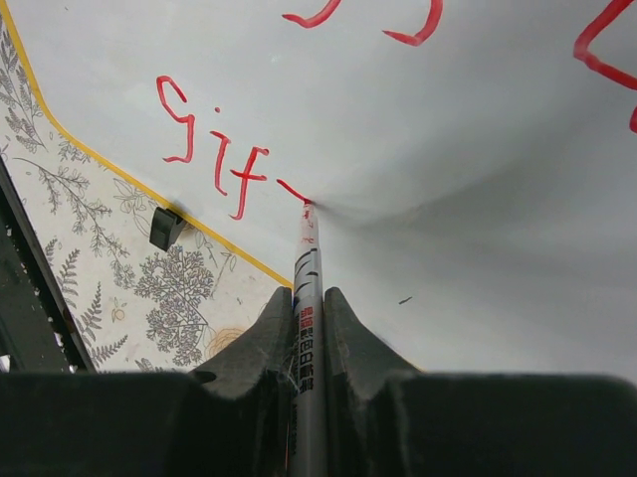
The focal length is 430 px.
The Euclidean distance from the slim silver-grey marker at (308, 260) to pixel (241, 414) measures 11.4 centimetres.
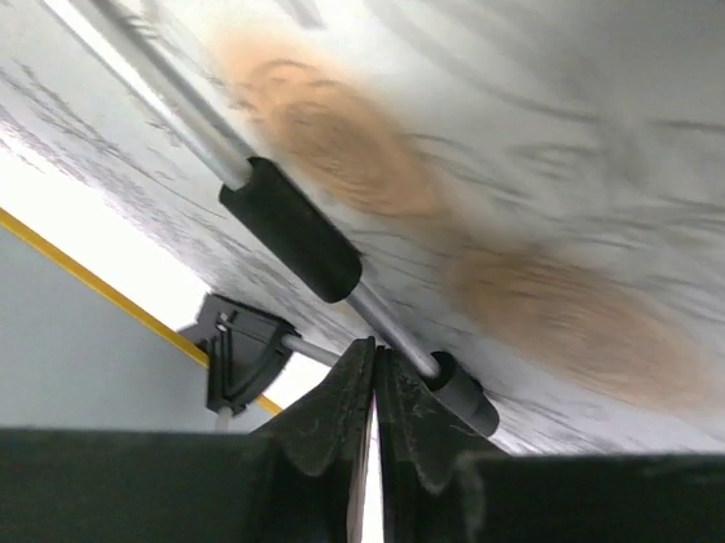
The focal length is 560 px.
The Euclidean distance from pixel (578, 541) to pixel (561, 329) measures 4.9 centimetres.
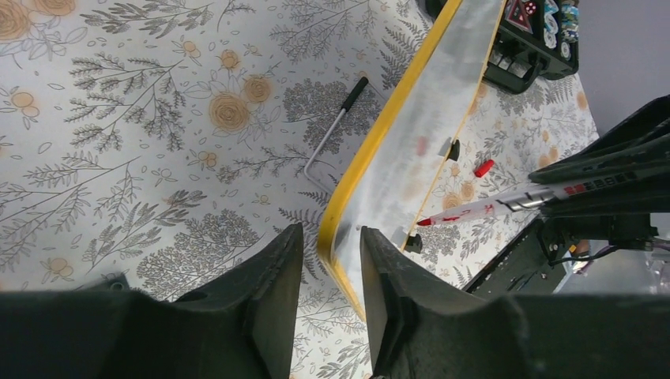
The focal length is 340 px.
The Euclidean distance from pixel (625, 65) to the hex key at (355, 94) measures 67.0 centimetres.
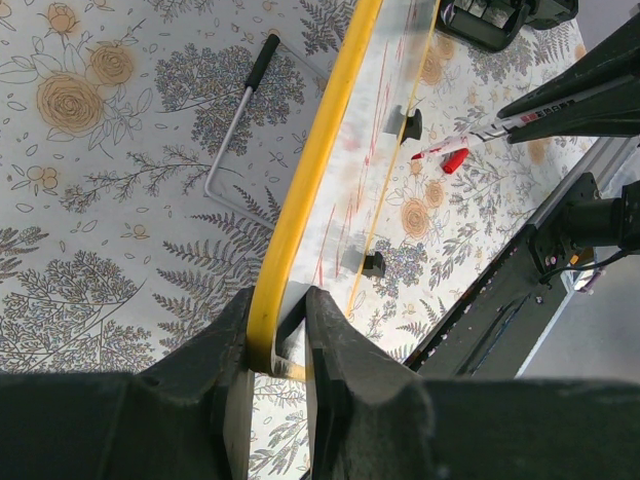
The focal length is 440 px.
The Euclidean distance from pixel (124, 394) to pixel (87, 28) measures 32.9 centimetres.
